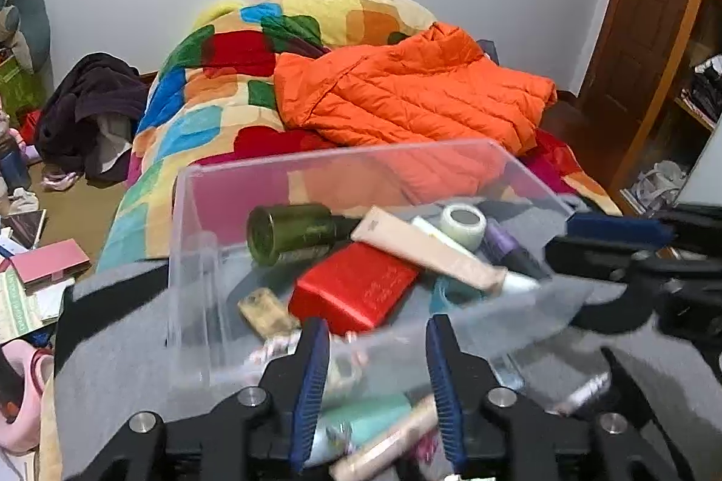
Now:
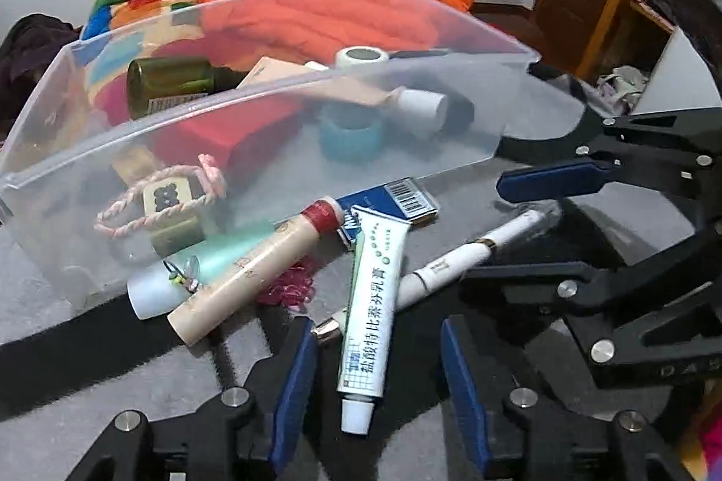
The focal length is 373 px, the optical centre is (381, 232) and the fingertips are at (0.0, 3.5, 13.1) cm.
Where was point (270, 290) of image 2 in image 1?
[407, 453]
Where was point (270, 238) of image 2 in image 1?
[411, 415]
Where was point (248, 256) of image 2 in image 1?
[391, 429]
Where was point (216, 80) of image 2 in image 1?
[335, 230]
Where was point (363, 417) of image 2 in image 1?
out of view
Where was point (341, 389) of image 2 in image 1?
out of view
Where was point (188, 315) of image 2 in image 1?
[347, 471]
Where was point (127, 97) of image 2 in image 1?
[248, 235]
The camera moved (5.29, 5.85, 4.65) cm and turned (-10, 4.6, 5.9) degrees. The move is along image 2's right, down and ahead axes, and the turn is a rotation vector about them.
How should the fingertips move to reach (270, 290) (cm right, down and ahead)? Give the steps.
Match in image 1: (407, 453)
Lens distortion: too large to triangulate
Depth ≈ 14.3 cm
Right of the camera ≈ -4.4 cm
Down from the camera ≈ 2.3 cm
Offset = (right, down, depth) - fingertips = (-4.4, 2.3, 14.3) - (0.0, 3.5, 13.1) = (-4.4, -1.2, 1.2) cm
Is that point where the fingertips would close? no
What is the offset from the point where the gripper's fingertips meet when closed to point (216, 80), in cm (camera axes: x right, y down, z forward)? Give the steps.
Match in image 1: (335, 230)
Lens distortion: too large to triangulate
Depth ≈ 21.8 cm
Right of the camera ≈ -11.0 cm
Down from the camera ≈ -10.2 cm
Offset = (right, down, depth) - fingertips = (-11.0, -10.2, 21.8) - (0.0, 3.5, 13.1) = (-11.0, -13.7, 8.7) cm
Is that point where the fingertips would close? no
